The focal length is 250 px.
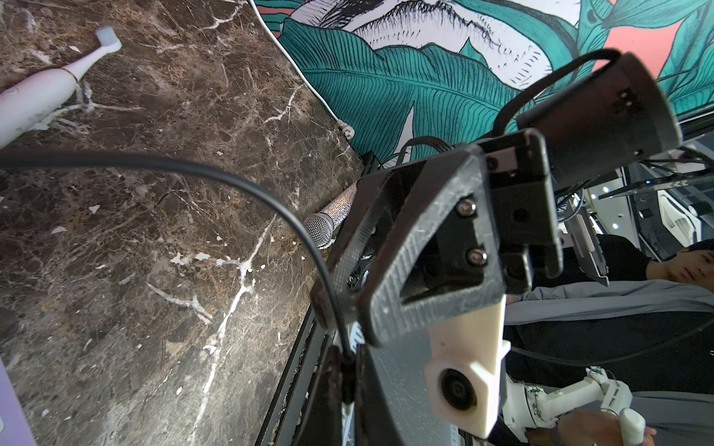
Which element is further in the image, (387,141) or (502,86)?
(387,141)

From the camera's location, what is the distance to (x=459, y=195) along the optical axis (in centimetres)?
9.1

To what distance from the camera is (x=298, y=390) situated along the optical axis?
32.0cm

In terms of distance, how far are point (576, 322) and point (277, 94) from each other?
1.10 m

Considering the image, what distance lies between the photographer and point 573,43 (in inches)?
19.08

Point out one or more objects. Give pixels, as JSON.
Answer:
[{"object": "thin black cable", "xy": [193, 170]}]

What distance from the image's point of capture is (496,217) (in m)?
0.10

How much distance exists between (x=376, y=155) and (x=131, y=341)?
64.2cm

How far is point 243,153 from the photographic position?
0.38 metres

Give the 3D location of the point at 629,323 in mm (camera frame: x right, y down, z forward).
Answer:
(837, 302, 750)

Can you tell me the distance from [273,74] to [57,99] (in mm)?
339

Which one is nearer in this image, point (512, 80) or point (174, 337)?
point (174, 337)

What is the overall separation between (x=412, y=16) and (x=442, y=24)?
0.06m

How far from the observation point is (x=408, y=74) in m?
0.59

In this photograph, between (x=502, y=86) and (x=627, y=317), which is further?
(x=627, y=317)

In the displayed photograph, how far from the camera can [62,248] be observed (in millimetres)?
205

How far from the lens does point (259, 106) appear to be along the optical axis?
1.437 feet

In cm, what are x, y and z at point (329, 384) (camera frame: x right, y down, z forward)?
(-0.6, 4.6, 7.2)
